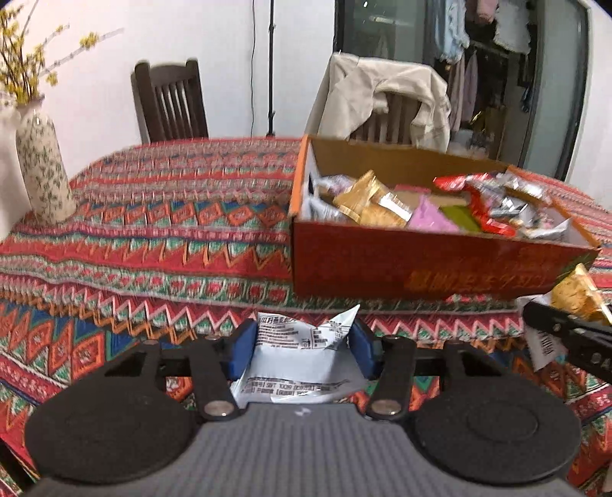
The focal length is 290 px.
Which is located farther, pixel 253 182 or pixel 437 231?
pixel 253 182

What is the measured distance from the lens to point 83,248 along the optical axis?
25.6cm

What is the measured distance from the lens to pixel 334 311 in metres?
0.211

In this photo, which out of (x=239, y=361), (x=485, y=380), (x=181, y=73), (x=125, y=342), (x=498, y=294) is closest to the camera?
(x=485, y=380)

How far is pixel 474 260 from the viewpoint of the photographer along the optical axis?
0.619ft

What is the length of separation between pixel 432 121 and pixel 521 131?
8.598ft

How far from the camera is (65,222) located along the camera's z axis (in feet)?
0.991

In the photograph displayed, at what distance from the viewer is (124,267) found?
0.782 ft

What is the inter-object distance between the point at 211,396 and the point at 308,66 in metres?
1.852

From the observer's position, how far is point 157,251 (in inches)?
10.17

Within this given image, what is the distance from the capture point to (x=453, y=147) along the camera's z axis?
9.653 feet

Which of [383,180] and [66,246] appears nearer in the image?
[66,246]

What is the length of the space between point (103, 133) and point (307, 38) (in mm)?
1423

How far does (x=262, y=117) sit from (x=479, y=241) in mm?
1695

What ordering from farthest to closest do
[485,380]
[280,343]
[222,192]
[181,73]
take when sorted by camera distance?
[181,73], [222,192], [280,343], [485,380]

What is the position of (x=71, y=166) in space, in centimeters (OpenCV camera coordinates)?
(-48.8, -18.6, 43.1)

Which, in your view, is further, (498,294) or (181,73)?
(181,73)

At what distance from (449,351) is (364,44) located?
204.6 centimetres

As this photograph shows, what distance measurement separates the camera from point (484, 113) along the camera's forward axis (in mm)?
2882

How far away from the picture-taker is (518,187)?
0.220m

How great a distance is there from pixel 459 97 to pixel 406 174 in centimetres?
297.8

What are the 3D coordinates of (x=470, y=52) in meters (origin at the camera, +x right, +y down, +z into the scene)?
(1.790, -2.179, 2.101)

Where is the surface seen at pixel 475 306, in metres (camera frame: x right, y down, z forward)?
(0.149, 0.045, 0.213)
